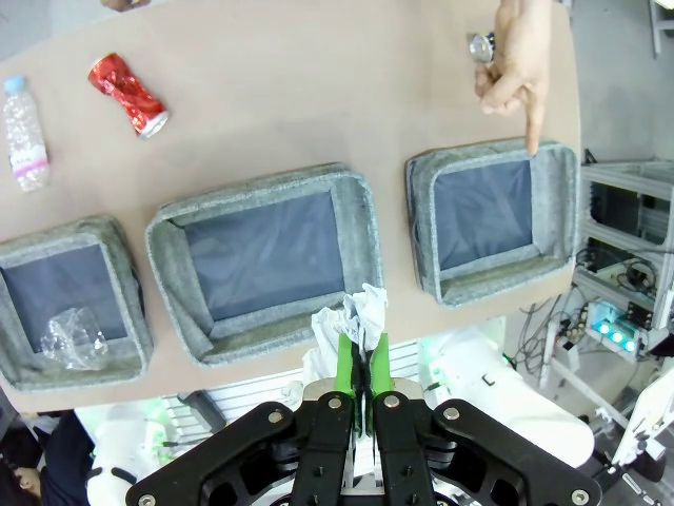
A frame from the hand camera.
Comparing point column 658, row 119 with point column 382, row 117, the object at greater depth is point column 658, row 119.
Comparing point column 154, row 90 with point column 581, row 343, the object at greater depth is point column 581, row 343.
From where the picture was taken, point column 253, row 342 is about 53.5 cm away.
